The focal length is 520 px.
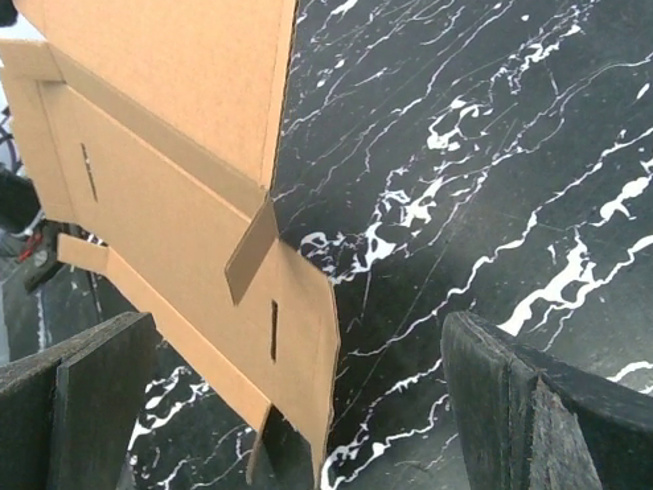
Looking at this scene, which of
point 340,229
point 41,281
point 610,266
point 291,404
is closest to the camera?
point 610,266

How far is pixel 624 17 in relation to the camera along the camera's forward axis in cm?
31.5

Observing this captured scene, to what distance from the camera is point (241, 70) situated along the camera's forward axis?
0.19 m

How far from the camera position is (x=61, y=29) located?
0.927ft

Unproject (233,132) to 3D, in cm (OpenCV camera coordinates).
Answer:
(-3.7, -4.5, 21.0)

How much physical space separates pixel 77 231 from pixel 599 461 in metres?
0.57

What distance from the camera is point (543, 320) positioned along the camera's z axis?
0.871ft

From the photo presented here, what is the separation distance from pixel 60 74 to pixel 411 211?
23.2 cm

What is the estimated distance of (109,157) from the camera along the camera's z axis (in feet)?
1.06

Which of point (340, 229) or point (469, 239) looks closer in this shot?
point (469, 239)

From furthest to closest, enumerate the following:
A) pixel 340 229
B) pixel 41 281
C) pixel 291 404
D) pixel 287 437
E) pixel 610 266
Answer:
pixel 41 281 > pixel 340 229 > pixel 287 437 > pixel 291 404 > pixel 610 266

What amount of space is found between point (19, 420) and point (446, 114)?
12.80 inches

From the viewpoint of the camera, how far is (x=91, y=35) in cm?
26.2

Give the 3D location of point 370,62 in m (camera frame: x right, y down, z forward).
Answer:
(0.035, -0.144, 0.416)

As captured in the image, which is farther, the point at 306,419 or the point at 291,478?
the point at 291,478

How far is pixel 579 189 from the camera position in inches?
11.21

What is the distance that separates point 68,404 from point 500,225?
0.844ft

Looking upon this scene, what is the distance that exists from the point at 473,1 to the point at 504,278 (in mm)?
220

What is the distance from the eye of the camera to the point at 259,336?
0.28 metres

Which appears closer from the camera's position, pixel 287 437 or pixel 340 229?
pixel 287 437

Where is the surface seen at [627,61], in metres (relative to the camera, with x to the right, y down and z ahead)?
(0.173, -0.106, 0.302)

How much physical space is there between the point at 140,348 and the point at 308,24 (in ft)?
1.37

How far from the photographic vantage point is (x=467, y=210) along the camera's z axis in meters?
0.32
